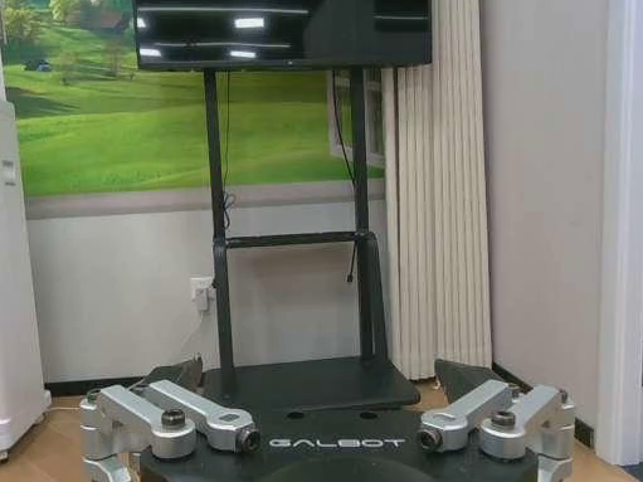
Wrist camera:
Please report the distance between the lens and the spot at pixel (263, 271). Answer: Depth: 6.3 ft.
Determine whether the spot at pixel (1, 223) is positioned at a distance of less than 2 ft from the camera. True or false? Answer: false
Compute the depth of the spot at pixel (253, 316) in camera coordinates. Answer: I'd say 6.3 ft.
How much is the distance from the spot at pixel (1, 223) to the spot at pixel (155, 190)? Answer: About 1.8 ft apart.
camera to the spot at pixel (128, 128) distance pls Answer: Maybe 5.9 ft.
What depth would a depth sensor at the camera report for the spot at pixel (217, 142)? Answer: Close to 5.6 ft.
